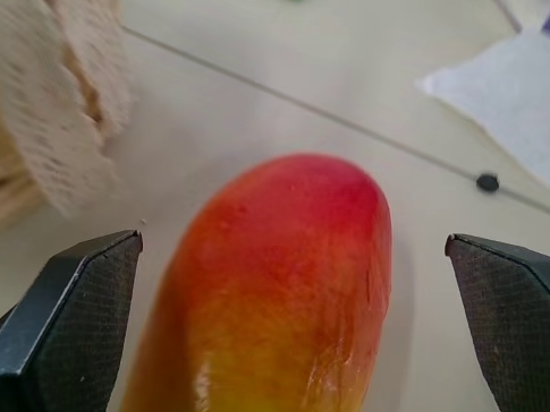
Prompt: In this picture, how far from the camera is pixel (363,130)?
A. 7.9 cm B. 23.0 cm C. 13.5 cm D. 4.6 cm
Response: B

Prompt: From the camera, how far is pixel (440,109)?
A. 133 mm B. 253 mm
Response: B

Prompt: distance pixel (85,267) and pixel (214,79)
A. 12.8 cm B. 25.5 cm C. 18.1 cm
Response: C

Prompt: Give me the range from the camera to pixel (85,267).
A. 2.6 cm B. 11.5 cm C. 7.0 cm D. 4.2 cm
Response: C

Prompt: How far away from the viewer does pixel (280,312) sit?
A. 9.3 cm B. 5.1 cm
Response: A

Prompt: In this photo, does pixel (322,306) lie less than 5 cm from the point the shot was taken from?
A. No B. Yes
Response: A

